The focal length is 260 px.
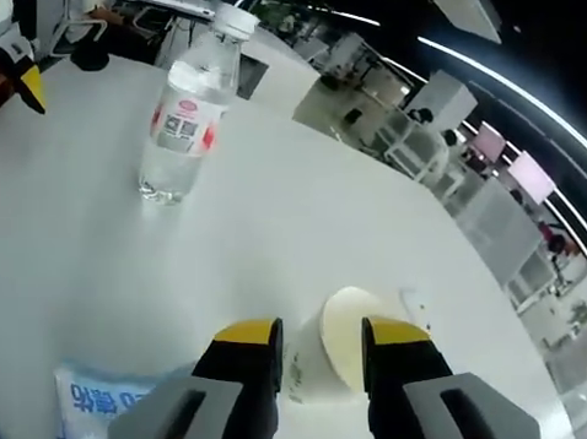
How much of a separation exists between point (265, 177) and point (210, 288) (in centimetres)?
19.3

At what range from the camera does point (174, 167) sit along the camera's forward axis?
190 millimetres

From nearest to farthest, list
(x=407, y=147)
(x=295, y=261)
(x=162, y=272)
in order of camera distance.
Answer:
(x=162, y=272) → (x=295, y=261) → (x=407, y=147)

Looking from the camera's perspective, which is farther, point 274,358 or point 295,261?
point 295,261

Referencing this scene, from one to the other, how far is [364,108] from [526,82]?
2905 mm

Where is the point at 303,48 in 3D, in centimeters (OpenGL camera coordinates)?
(6.8, 175.0, -225.8)

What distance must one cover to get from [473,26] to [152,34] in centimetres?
358.8

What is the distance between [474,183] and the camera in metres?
2.272

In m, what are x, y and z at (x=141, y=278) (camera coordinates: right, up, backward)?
(-0.113, -0.045, -0.166)

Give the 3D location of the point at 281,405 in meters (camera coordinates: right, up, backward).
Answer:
(-0.012, -0.134, -0.153)

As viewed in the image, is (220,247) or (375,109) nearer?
(220,247)

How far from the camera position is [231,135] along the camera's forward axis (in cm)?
37.8

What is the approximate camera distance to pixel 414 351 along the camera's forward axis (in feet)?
0.256

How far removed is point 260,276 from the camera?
23.2 cm

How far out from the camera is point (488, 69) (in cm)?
286.6

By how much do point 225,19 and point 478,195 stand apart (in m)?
1.289

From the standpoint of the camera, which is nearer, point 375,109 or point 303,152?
point 303,152

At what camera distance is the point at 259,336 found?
92 millimetres

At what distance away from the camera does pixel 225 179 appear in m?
0.299

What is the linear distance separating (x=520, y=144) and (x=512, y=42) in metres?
2.237

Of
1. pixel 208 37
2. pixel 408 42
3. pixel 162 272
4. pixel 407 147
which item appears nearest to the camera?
pixel 208 37

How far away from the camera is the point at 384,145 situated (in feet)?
10.608

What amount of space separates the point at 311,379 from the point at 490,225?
4.208 ft
